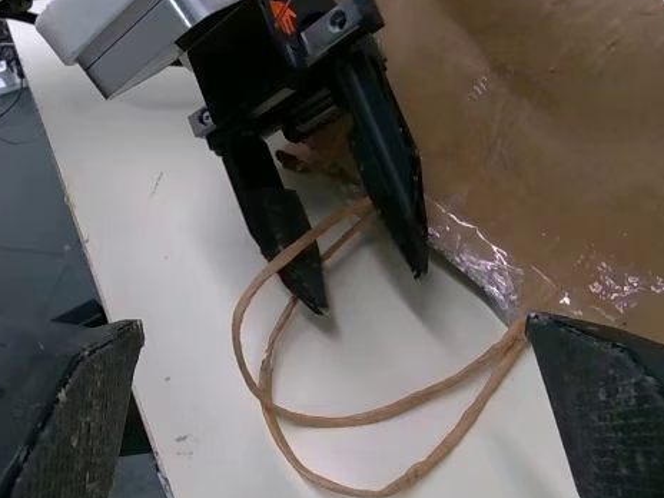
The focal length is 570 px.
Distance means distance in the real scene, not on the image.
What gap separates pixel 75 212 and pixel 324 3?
0.143 meters

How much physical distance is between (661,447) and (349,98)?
13.9 centimetres

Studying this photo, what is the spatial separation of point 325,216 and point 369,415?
0.089 metres

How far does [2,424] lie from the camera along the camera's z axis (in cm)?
6.2

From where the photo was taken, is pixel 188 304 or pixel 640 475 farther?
pixel 188 304

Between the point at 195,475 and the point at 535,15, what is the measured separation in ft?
0.616

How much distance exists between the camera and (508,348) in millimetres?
191

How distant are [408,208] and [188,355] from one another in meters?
0.093

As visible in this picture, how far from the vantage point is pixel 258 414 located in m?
0.185

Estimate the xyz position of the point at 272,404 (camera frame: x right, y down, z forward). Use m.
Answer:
(-0.020, 0.052, 0.186)

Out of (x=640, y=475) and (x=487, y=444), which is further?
(x=487, y=444)

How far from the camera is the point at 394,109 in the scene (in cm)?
19.0

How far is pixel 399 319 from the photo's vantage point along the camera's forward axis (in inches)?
7.86

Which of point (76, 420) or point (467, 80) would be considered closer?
point (76, 420)

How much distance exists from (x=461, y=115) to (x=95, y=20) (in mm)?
135

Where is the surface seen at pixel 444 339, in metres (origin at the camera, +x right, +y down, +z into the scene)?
(0.038, 0.031, 0.194)

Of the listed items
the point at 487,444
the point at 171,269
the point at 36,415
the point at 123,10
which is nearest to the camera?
the point at 36,415

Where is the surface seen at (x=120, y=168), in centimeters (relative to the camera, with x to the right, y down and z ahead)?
(-9.9, -3.8, 26.0)

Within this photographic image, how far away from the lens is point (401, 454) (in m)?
0.173

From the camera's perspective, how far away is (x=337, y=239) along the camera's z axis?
225 mm

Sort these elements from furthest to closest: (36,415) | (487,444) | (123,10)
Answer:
(487,444), (123,10), (36,415)

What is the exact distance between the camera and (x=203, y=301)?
211mm

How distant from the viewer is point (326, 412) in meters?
0.183
